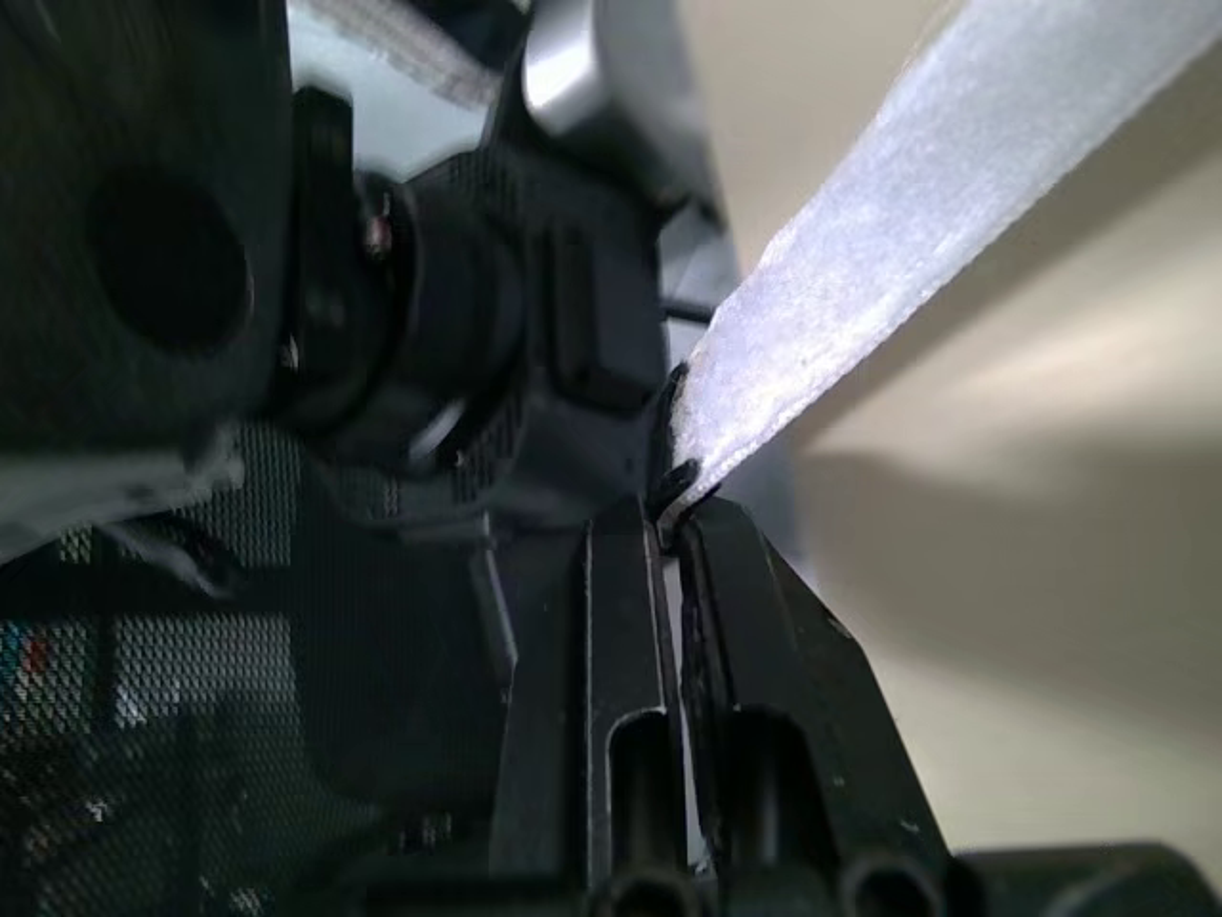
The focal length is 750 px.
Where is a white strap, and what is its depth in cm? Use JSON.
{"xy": [900, 230], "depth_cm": 8.6}
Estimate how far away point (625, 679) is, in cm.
6.5
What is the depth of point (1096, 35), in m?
0.08
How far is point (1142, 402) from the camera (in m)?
0.08
